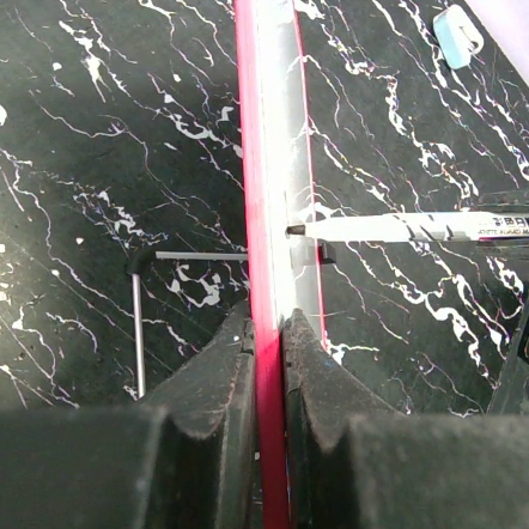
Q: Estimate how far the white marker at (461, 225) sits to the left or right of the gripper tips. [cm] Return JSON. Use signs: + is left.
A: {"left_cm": -6.8}
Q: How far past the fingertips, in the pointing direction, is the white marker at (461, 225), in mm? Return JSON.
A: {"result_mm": 43}
